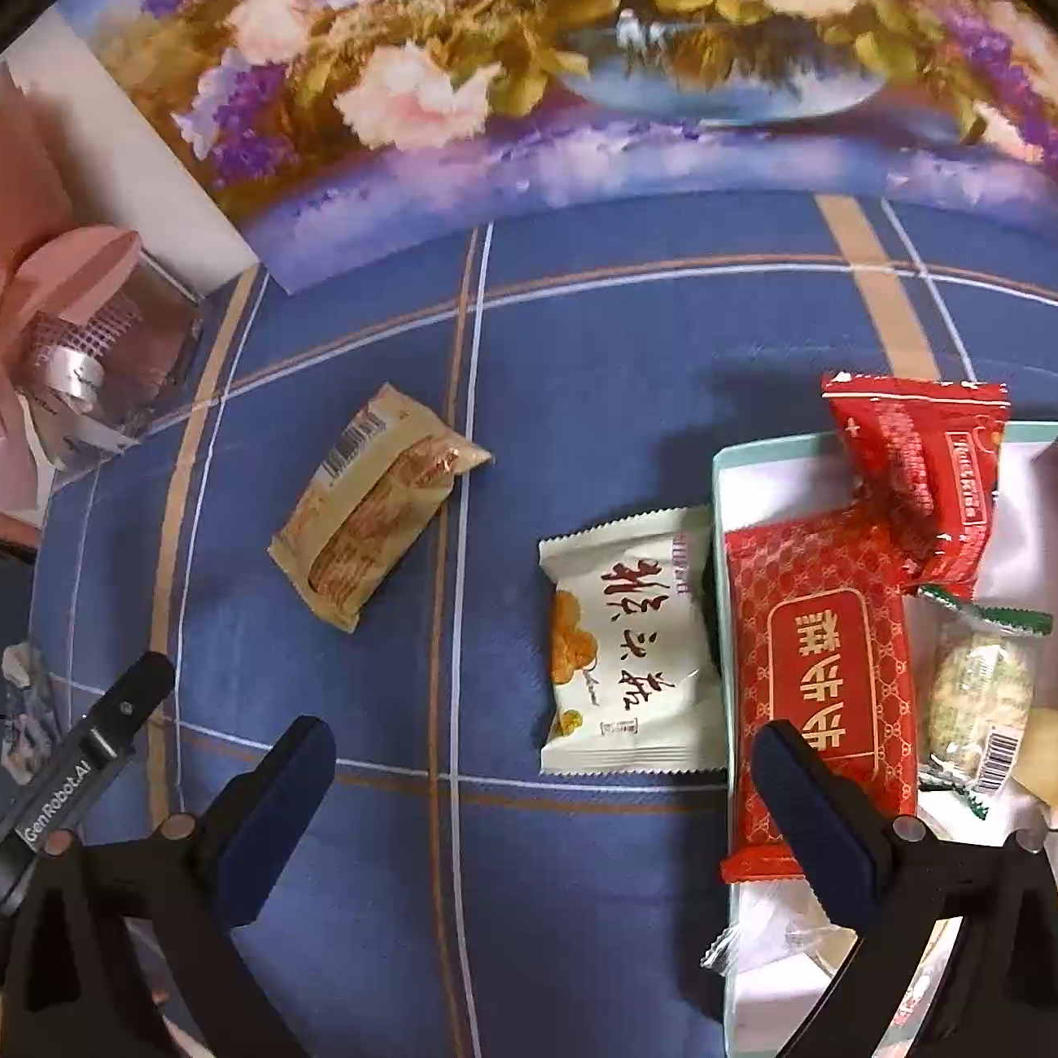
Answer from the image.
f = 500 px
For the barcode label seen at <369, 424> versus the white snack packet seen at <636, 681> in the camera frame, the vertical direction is up.
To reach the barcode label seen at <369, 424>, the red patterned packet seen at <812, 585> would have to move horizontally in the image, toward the left.
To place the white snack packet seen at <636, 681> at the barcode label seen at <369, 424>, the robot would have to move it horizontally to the left in the image.
